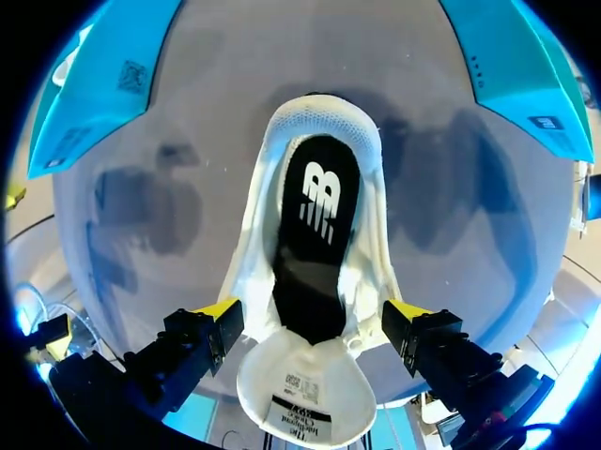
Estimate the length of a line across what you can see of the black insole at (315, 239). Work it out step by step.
Physical size ≈ 5.6 cm
Edges: (278, 236), (348, 243)
Size in the image = √((348 − 278)² + (243 − 236)²) = 70 px
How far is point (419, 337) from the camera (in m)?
0.07
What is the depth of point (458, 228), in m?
0.20
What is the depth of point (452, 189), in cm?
18.1
